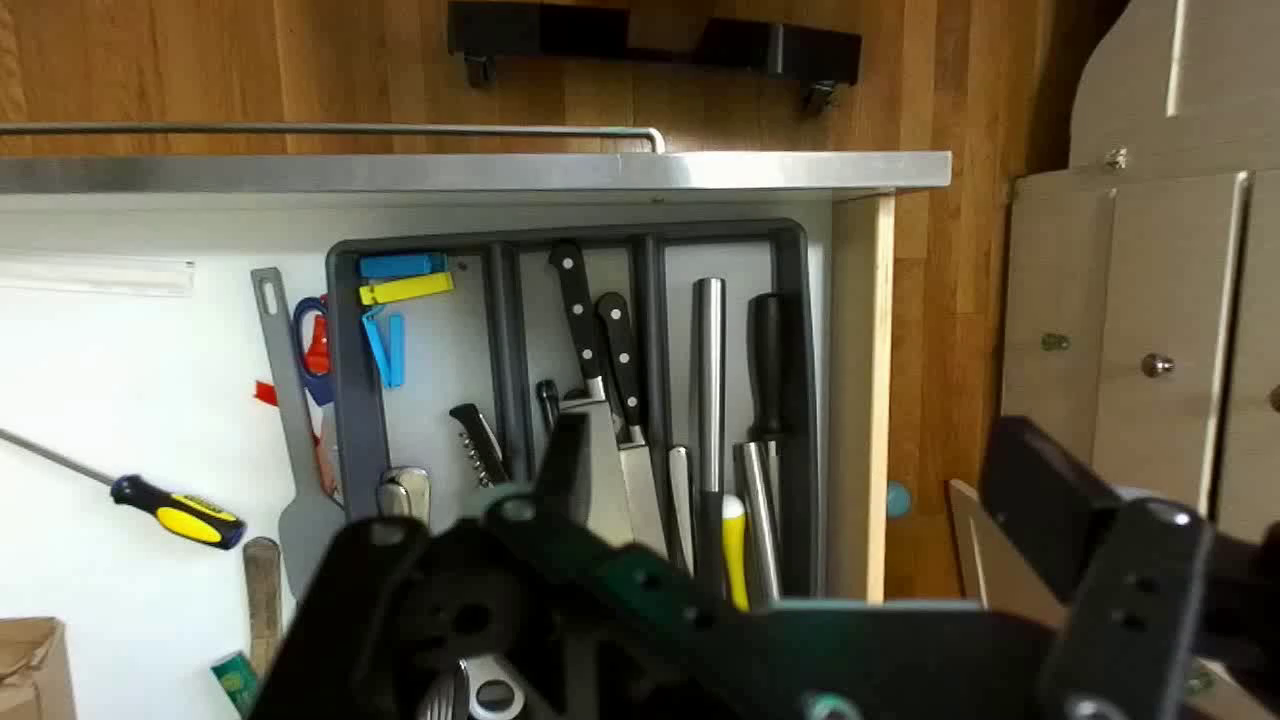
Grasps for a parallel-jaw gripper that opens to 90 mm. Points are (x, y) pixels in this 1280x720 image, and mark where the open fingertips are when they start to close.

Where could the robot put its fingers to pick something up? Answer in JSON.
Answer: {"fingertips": [[168, 550], [184, 466]]}

